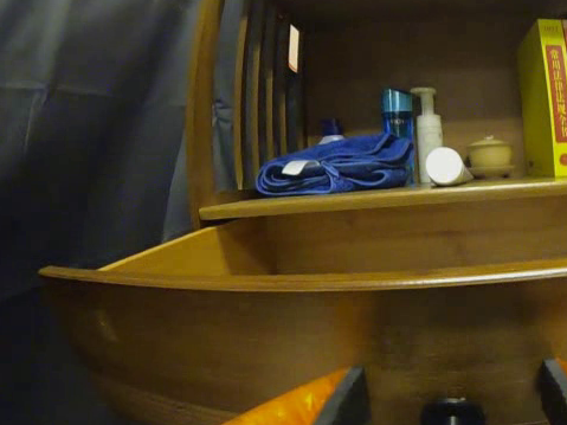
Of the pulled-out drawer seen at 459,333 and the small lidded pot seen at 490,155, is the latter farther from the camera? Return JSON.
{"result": true}
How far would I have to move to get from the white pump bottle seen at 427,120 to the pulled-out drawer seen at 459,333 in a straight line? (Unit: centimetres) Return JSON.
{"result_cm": 57.6}
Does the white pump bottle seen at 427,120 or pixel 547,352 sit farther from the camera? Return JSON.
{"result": "white pump bottle seen at 427,120"}
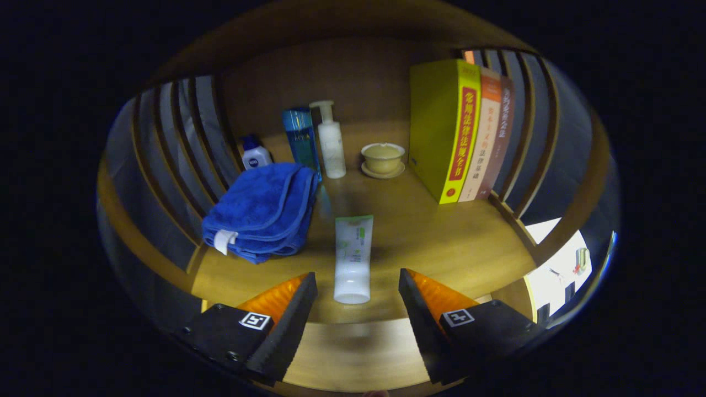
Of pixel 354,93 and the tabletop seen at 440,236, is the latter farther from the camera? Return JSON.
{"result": false}
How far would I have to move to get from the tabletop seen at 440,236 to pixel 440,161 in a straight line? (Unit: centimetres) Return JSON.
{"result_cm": 13.7}
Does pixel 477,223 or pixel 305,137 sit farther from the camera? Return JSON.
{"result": "pixel 305,137"}
